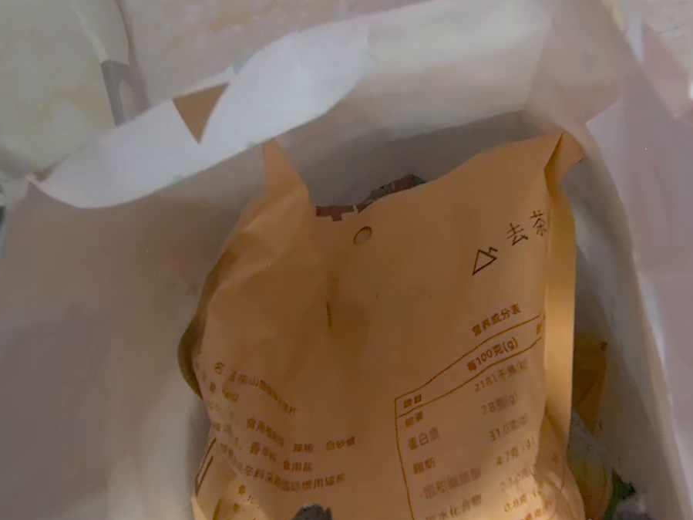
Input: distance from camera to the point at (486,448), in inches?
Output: 5.0 inches
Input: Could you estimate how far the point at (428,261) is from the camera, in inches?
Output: 6.2 inches
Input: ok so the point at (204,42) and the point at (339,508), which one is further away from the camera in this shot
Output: the point at (204,42)
